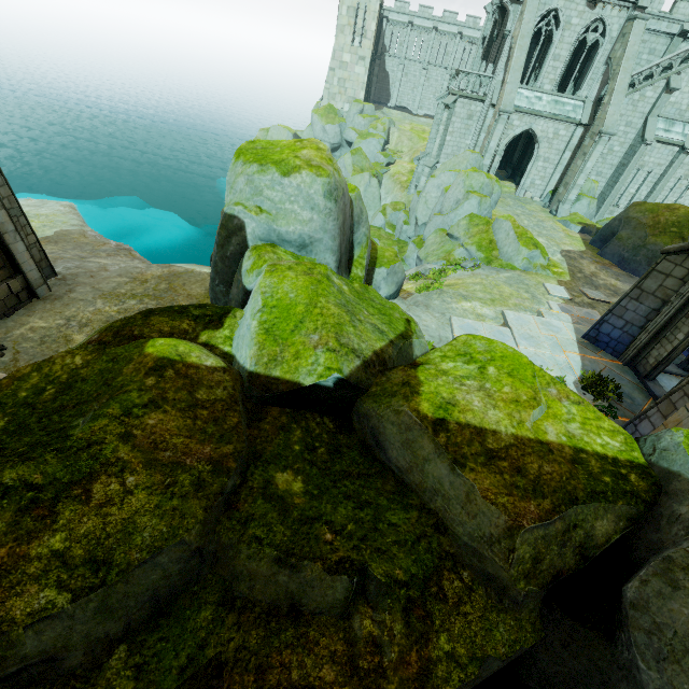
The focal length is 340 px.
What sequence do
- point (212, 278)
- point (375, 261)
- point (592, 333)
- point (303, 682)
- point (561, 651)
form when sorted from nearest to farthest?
point (303, 682) < point (561, 651) < point (212, 278) < point (375, 261) < point (592, 333)

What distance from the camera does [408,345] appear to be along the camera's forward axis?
5.12m

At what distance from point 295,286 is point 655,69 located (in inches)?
1422

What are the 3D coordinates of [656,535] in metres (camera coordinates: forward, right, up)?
(3.01, 2.72, -1.67)

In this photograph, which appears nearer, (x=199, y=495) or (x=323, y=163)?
(x=199, y=495)

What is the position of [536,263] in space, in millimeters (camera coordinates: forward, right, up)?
(17750, 9901, 4188)

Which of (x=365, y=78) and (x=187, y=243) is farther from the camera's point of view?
(x=365, y=78)

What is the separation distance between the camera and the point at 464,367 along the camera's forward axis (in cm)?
409

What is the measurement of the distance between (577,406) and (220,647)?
4040 mm

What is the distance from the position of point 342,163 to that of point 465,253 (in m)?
20.7

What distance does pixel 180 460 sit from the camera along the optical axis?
113 inches

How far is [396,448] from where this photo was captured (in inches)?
137

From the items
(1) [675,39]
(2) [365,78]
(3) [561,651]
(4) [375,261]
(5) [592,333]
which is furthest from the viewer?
(2) [365,78]

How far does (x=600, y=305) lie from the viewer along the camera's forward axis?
15.4 meters

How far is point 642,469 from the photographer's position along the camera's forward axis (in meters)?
3.20

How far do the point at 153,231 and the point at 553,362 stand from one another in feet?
109

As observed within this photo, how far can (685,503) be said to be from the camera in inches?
115

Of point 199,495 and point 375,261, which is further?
point 375,261

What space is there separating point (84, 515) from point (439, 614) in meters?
2.77

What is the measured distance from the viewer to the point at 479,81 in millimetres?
31312

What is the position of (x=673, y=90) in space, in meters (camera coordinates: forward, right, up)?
(24.97, 23.84, 18.38)

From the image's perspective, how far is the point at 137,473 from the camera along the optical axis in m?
2.71

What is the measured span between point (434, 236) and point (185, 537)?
906 inches
